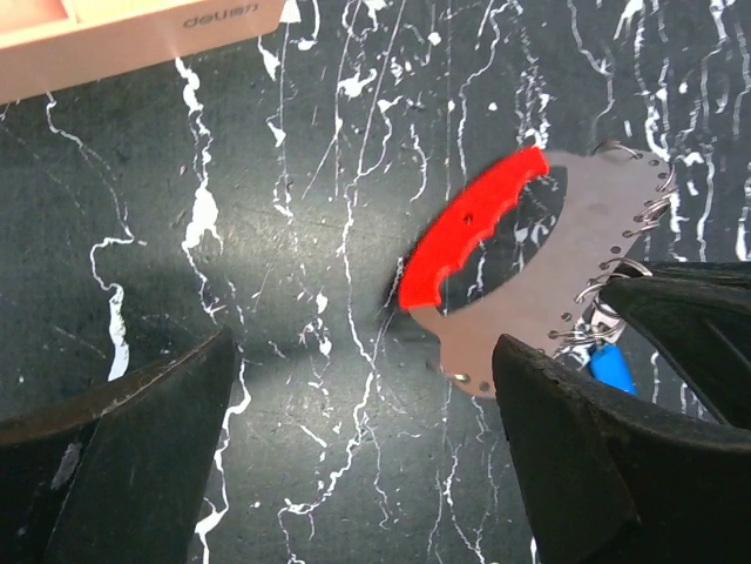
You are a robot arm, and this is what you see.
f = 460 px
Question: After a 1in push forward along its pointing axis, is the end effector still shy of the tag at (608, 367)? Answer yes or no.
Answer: yes

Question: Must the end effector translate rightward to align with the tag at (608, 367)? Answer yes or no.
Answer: yes

